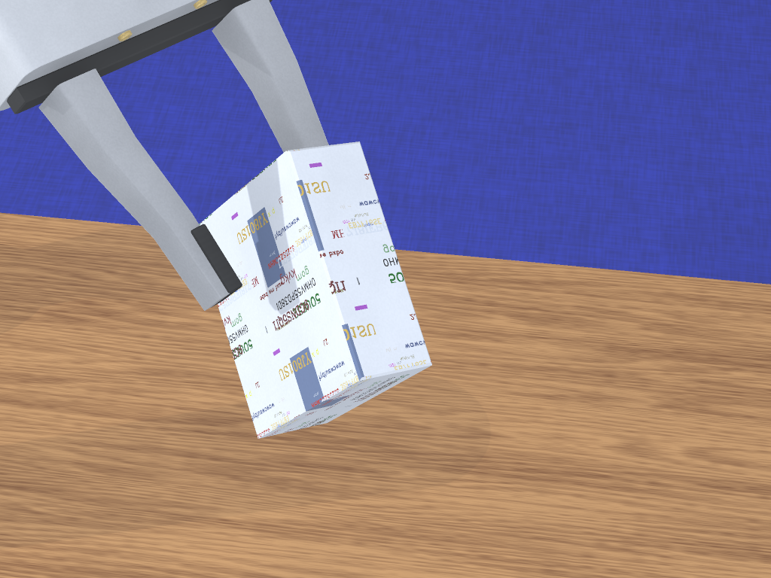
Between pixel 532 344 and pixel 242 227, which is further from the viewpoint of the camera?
pixel 532 344

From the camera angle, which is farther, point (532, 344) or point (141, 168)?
point (532, 344)

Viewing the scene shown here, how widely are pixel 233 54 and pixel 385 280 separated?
111 mm

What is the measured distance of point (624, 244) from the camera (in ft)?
7.387

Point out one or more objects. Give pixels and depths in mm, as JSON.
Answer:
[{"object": "box", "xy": [314, 290], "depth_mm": 584}]

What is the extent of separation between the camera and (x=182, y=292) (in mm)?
1109

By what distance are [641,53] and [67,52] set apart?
2052mm

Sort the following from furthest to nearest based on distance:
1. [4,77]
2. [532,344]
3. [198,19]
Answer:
[532,344] → [198,19] → [4,77]

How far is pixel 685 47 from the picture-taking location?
2.567m

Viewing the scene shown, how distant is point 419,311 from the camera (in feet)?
3.605

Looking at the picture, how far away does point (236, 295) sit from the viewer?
2.055 feet

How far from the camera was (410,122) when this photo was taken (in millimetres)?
2432

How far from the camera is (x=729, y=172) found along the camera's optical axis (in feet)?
7.741

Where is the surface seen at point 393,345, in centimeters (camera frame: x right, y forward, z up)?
(0.3, 58.0, -1.8)

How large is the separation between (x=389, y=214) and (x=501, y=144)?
0.696ft

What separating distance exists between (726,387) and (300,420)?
496 mm

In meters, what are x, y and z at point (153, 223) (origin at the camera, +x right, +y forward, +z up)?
(-0.078, 0.593, 0.022)

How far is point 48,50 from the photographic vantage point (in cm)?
57.4
